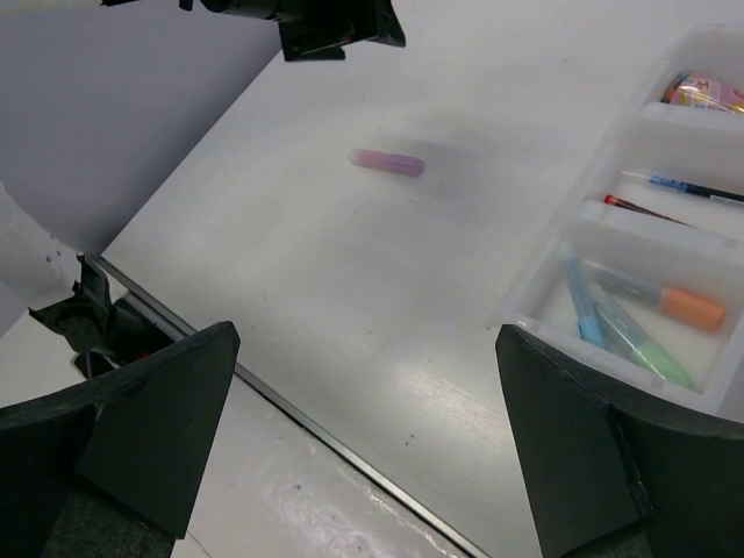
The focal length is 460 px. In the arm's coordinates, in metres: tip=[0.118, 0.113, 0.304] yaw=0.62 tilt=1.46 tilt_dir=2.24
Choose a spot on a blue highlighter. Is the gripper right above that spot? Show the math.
Blue highlighter: pixel (589, 331)
Where the gripper would land: (514, 476)
Error right in the image ≈ 0.083 m
Error up in the image ≈ 0.111 m
Image right, in the arm's axes = (cos(yaw), sin(yaw)) = (cos(0.62), sin(0.62)) = (0.814, 0.581)
Image up, in the arm's axes = (-sin(yaw), cos(yaw)) = (-0.581, 0.814)
Move = error right * image right + error up * image up = 0.083 * (0.814, 0.581) + 0.111 * (-0.581, 0.814) = (0.003, 0.139) m
New position = tip + move = (0.118, 0.113) + (0.003, 0.139) = (0.121, 0.252) m
Length of the move = sqrt(0.003^2 + 0.139^2) = 0.139 m
Lined up (within 0.02 m)? 0.139 >= 0.02, so no
